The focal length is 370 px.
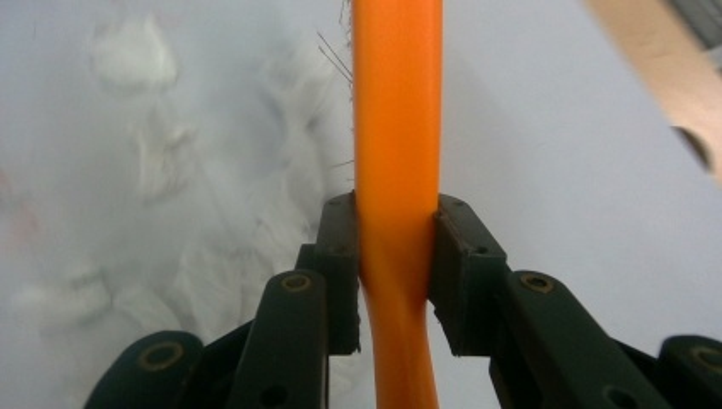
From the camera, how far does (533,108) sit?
0.809ft

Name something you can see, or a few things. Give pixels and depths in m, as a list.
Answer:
- handle [397, 84]: 0.085 m

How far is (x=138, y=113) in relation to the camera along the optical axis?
0.697ft

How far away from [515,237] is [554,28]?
0.529ft

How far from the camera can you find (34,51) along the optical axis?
21.4cm

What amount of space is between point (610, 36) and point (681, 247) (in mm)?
174

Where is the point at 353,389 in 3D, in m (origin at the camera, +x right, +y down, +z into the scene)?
(-0.003, 0.095, 0.190)

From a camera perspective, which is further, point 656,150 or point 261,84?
point 656,150

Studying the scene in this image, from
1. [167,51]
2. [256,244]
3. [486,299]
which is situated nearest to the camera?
[486,299]

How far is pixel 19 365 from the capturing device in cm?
17.5

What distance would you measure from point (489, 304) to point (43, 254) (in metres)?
0.219

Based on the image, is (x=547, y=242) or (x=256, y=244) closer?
(x=256, y=244)

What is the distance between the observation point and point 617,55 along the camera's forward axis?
26.7 centimetres

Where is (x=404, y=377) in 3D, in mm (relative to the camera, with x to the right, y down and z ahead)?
(12, 45, 97)

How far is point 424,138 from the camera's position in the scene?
3.49 inches

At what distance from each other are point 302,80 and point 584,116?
191mm

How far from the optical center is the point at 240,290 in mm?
189

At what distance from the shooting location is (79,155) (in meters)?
0.203
